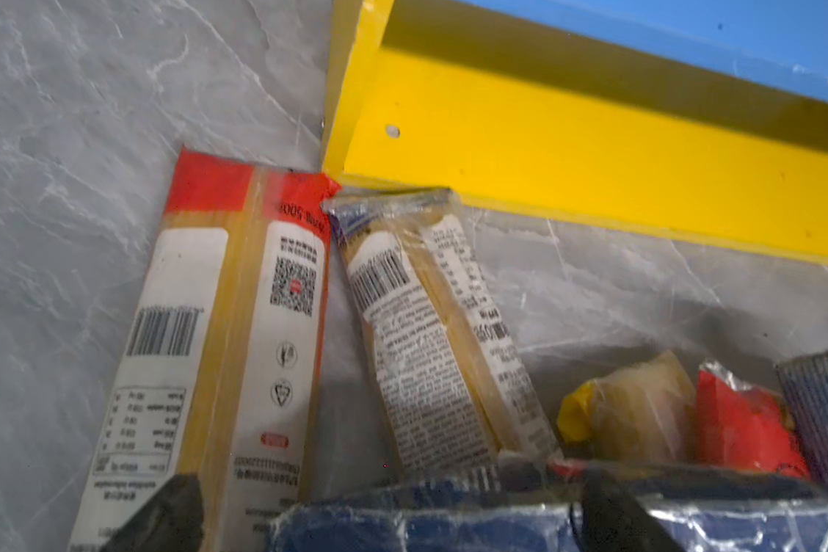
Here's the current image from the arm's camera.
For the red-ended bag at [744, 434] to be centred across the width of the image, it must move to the left.
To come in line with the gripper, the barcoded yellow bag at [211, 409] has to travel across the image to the right.
